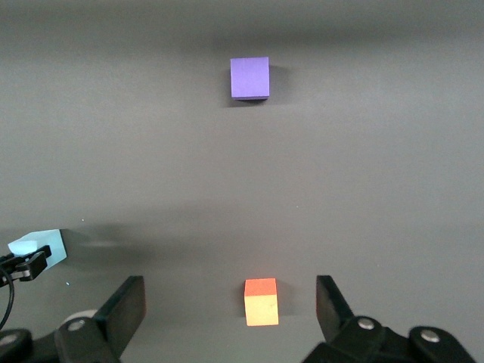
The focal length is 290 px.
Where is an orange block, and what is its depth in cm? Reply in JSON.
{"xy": [261, 290], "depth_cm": 55.3}
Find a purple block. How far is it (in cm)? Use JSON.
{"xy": [249, 72], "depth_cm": 46.7}
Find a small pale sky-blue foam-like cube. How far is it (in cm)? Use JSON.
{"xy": [32, 241], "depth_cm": 53.3}
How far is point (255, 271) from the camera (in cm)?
59.3
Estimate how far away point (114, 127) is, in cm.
55.2
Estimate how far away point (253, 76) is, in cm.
46.8
